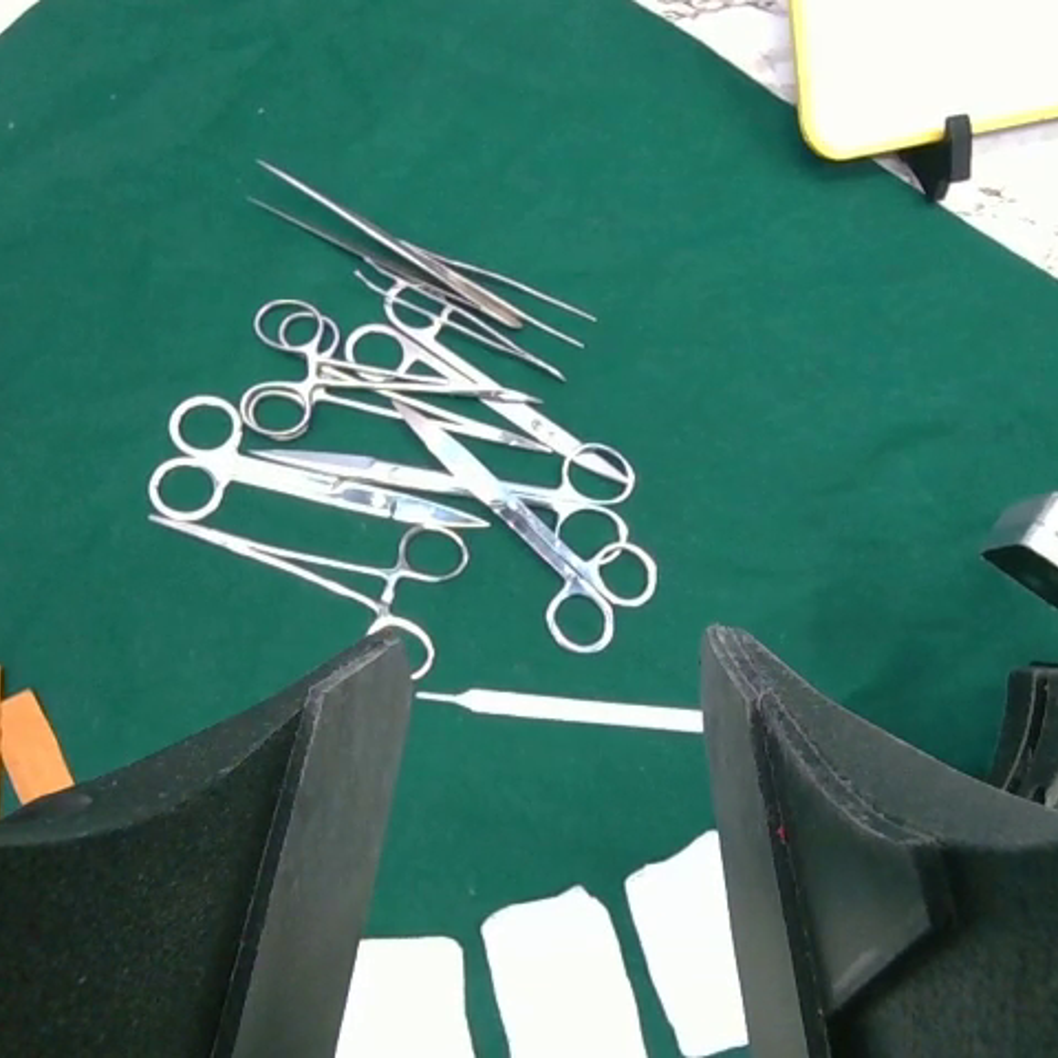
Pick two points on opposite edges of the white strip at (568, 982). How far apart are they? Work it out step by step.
Real size ≈ 5.0 cm
Edges: (497, 1000), (625, 968)
Size in the image = √((625 − 497)² + (1000 − 968)²) = 132 px
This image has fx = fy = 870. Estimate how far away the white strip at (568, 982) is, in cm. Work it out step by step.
Depth = focal length × real size ÷ size in the image = 870 × 5.0 ÷ 132 = 33.0 cm
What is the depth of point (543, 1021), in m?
0.320
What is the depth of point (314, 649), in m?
0.342
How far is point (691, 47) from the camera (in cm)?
44.1
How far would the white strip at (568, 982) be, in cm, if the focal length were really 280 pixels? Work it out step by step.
Depth = focal length × real size ÷ size in the image = 280 × 5.0 ÷ 132 = 10.6 cm
